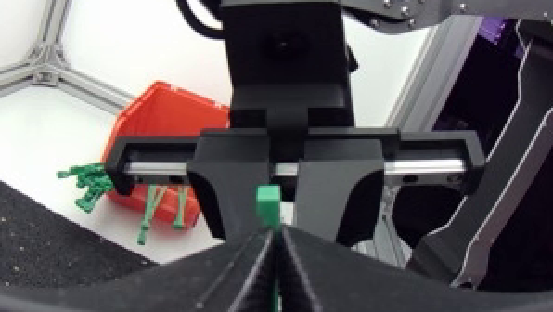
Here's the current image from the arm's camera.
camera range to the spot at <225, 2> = 13.8 centimeters
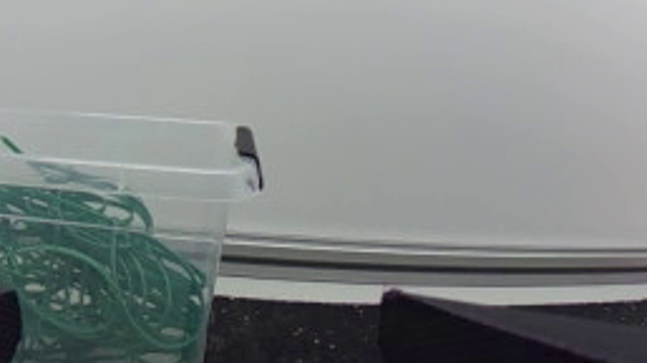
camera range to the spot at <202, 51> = 59.1 centimeters
